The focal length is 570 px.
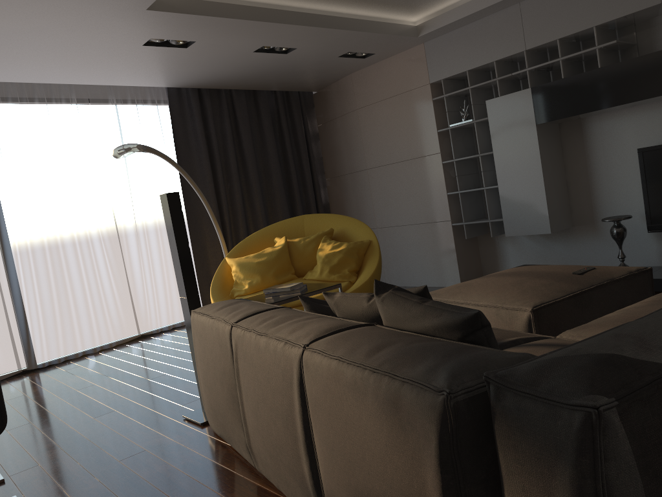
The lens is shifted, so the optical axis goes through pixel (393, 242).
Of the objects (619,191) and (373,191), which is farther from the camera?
(373,191)

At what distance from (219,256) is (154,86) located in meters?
1.85

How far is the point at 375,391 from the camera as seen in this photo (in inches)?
53.1

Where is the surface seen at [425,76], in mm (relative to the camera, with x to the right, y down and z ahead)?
(327, -1676, 5743)

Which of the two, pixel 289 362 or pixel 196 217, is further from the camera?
pixel 196 217

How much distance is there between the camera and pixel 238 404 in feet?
7.65

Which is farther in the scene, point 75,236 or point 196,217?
point 196,217

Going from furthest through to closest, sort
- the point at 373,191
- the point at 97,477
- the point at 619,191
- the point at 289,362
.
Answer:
the point at 373,191 > the point at 619,191 > the point at 97,477 > the point at 289,362

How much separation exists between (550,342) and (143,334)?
5035 mm

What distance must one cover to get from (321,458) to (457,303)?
1.83 m

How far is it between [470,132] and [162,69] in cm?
300

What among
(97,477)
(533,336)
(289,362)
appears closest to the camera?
(289,362)

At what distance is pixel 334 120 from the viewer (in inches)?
277

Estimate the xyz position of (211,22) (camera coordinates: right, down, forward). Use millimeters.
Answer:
(-1321, -1597, 4121)

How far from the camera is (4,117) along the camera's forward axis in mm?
5141

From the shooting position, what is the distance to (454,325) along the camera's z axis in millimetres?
1516

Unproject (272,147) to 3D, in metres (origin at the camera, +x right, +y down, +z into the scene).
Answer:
(-1.45, -1.14, 6.83)

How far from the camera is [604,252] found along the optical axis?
5.11 meters

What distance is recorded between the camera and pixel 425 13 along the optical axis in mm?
5375

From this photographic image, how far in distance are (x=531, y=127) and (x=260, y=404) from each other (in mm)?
3754

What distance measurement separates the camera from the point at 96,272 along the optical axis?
221 inches

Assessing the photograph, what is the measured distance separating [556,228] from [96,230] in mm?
4432

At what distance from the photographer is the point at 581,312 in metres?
3.05
